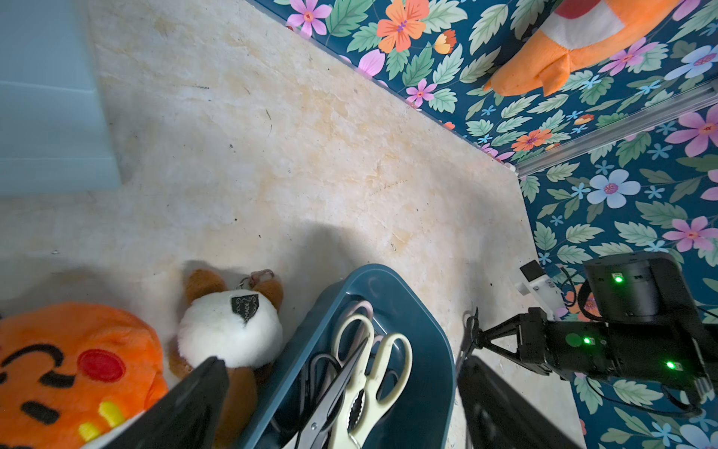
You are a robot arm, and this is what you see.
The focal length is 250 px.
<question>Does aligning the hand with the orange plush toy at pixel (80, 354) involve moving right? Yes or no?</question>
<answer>no</answer>
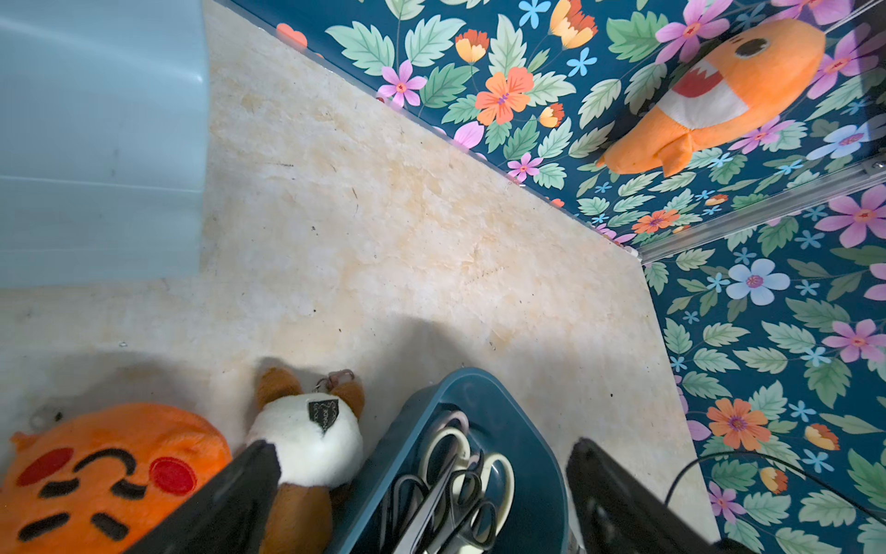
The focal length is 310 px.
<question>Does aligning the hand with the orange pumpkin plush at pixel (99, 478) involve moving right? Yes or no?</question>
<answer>no</answer>
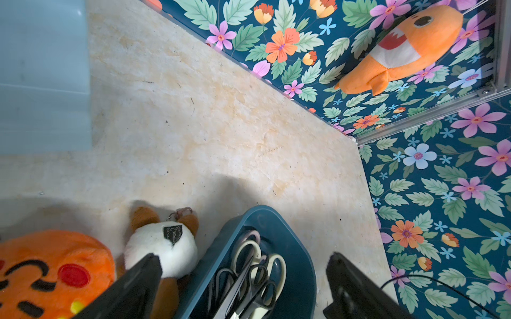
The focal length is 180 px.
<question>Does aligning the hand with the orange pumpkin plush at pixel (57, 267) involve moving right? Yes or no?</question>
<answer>no</answer>
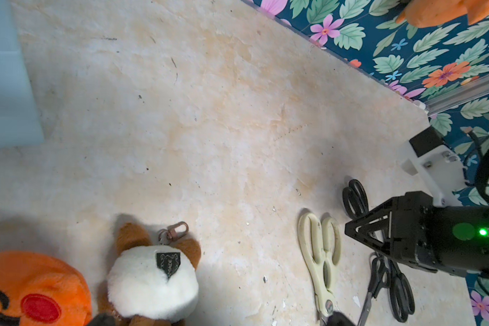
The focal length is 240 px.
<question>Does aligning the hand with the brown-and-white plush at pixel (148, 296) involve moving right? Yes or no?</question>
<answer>no</answer>
